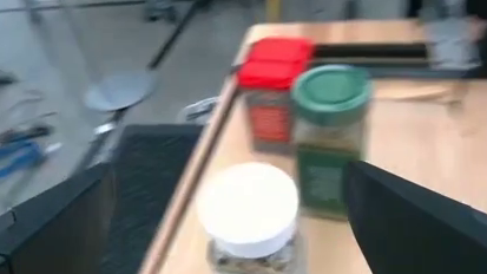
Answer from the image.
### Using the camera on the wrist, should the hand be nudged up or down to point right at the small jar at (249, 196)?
down

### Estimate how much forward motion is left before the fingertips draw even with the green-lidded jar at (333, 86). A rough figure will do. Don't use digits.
twelve centimetres

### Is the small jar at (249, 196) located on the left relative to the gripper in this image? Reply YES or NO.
NO

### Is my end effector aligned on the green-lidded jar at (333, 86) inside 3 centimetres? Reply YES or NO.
NO

